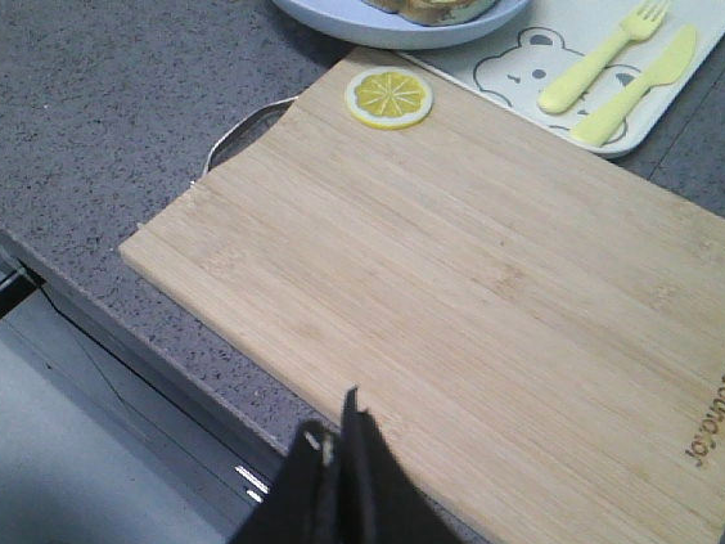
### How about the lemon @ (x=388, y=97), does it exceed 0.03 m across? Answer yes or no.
yes

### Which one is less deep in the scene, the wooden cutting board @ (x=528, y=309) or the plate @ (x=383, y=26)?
the wooden cutting board

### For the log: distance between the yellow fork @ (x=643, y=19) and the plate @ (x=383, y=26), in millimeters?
roughly 218 mm

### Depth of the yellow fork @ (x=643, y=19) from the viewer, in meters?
roughly 0.486 m

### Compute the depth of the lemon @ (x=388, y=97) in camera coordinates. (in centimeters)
roughly 42.4 cm

